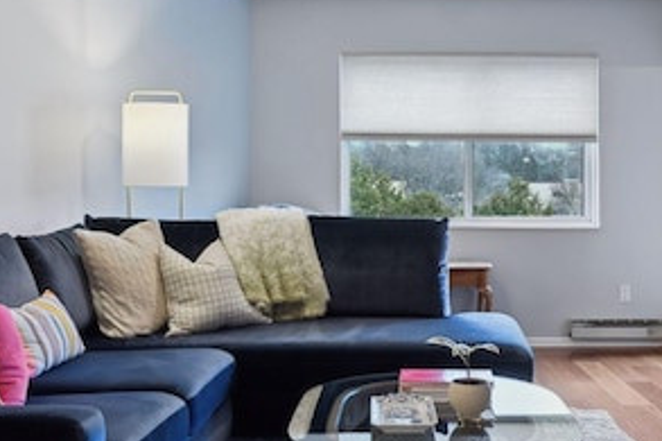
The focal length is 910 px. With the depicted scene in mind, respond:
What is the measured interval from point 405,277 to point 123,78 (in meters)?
1.91

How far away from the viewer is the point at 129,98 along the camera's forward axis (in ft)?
16.4

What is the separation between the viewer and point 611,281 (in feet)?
19.9

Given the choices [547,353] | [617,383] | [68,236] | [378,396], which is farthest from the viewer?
[547,353]

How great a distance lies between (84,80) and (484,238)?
2834 mm

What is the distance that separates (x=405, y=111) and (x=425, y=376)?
11.1ft

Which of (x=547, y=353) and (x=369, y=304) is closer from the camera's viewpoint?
(x=369, y=304)

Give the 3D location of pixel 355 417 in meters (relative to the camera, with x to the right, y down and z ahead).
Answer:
(0.08, 0.58, 2.74)

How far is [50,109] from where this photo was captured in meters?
4.42

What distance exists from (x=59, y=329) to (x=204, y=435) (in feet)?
2.08

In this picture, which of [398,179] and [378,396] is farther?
[398,179]

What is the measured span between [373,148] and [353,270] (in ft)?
7.01

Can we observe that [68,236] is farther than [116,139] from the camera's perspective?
No

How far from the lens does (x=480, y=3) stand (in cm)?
610

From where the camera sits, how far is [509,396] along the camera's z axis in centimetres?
289

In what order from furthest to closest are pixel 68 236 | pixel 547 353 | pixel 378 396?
pixel 547 353
pixel 68 236
pixel 378 396

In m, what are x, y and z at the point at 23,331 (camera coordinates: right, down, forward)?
(-0.98, 0.35, 3.11)

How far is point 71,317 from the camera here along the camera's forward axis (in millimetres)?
3669

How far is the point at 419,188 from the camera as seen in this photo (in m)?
6.32

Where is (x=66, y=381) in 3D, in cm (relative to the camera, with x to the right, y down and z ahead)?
(-83, 51, 306)

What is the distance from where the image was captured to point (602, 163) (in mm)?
6045

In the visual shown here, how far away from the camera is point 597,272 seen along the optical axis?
6.08 m

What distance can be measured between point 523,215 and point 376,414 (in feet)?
12.3
